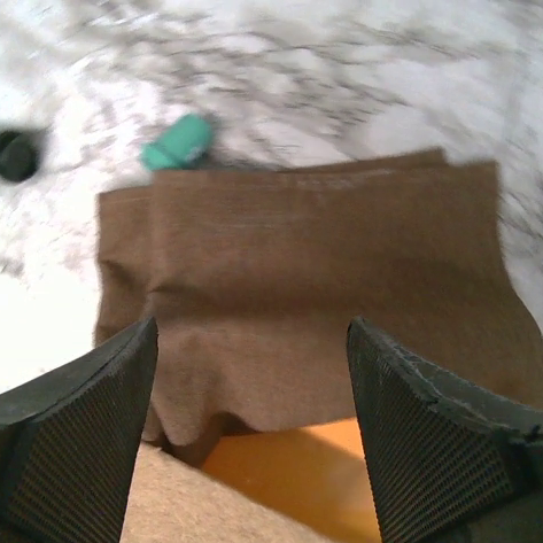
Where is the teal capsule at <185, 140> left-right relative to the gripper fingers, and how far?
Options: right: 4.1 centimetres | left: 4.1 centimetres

left: 4.1 centimetres

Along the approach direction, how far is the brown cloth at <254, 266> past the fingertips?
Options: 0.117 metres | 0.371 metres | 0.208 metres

0.117 metres

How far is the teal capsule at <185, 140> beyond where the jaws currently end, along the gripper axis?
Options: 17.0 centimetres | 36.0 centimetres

17.0 centimetres

